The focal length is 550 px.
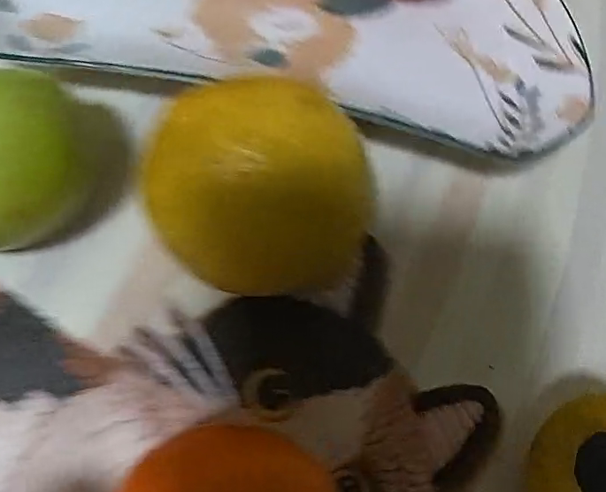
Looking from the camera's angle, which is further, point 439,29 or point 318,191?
point 439,29

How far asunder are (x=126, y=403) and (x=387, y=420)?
0.273ft

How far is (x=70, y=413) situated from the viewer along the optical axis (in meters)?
0.148

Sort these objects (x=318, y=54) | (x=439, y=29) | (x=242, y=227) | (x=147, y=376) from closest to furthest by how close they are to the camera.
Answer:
(x=242, y=227) < (x=147, y=376) < (x=318, y=54) < (x=439, y=29)

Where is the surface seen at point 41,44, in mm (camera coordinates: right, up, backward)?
(-89, 80, -176)

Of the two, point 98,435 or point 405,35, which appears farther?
point 405,35

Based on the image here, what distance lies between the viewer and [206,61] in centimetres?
18.7

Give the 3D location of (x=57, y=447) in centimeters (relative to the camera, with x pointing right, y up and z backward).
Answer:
(-7.3, -5.9, -14.3)

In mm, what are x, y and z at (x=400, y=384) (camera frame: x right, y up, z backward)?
(33, -44, -174)

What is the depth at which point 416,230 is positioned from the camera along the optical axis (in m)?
0.195

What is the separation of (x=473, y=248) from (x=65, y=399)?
0.501 feet

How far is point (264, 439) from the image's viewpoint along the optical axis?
0.408 ft

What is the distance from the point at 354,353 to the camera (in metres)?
0.174

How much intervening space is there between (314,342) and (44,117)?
4.15 inches

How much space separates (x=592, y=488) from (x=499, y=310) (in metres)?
0.080

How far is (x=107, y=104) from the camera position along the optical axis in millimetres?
187

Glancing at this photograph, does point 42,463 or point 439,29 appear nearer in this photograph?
point 42,463

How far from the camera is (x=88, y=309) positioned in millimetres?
160

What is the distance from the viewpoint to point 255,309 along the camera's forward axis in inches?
6.76

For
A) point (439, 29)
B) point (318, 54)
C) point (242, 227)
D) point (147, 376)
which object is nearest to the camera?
point (242, 227)

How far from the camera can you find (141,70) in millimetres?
165

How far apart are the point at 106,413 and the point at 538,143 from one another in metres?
0.178

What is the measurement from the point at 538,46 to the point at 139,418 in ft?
0.770
